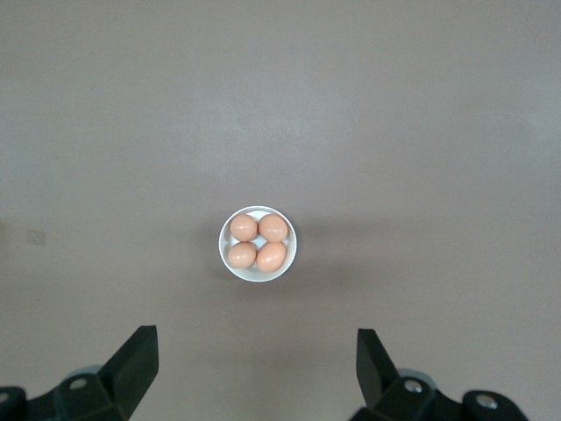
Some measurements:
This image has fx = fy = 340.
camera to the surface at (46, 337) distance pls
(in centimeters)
Approx. 57.9 cm
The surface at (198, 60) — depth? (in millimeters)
Approx. 532 mm
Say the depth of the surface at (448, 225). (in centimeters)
Approx. 57.3 cm
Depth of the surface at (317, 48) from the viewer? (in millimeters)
Approx. 534 mm
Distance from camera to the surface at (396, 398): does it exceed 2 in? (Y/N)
Y
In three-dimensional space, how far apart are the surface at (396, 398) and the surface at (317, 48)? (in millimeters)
Approx. 536 mm
